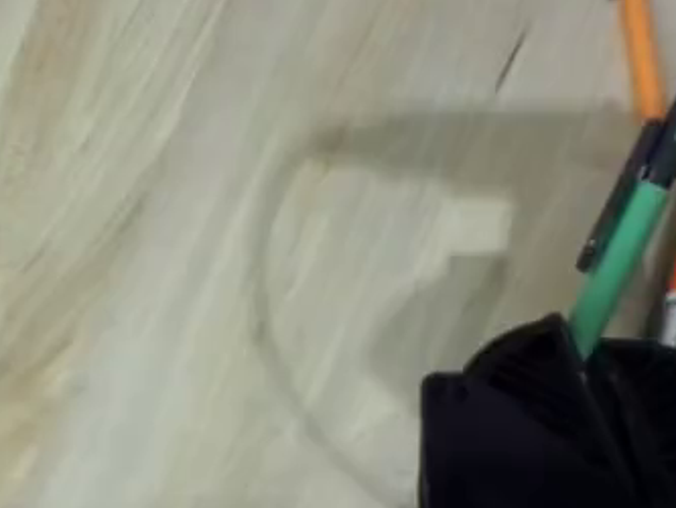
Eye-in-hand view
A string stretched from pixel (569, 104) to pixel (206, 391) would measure 8.9 in.
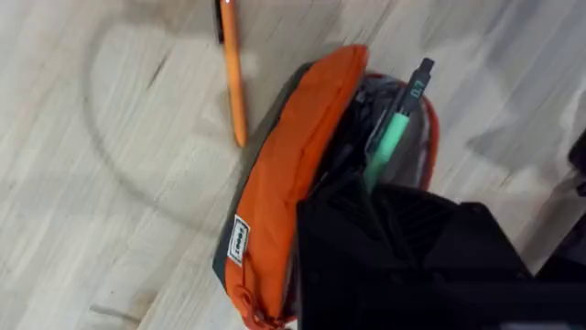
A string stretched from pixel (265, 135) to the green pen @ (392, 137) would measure 5.0 in.
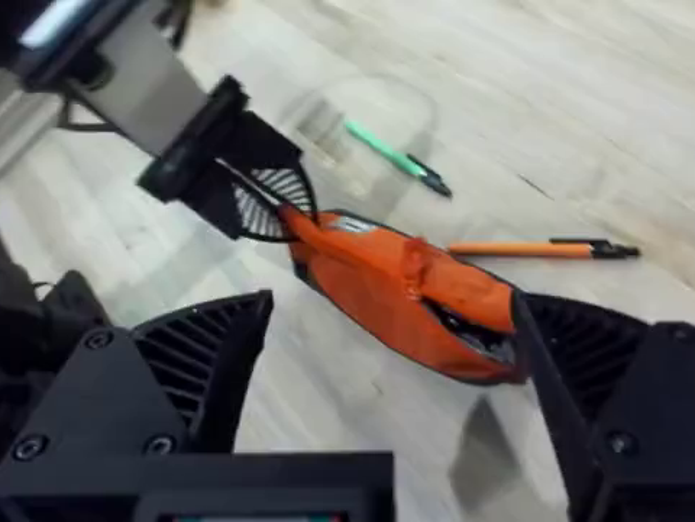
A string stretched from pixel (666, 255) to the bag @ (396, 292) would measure 7.9 in.
